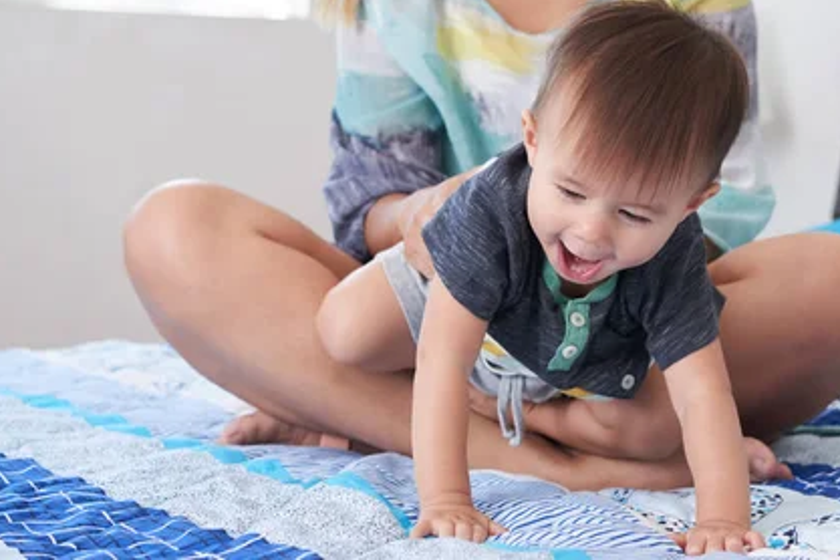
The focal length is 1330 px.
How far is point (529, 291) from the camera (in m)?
1.057
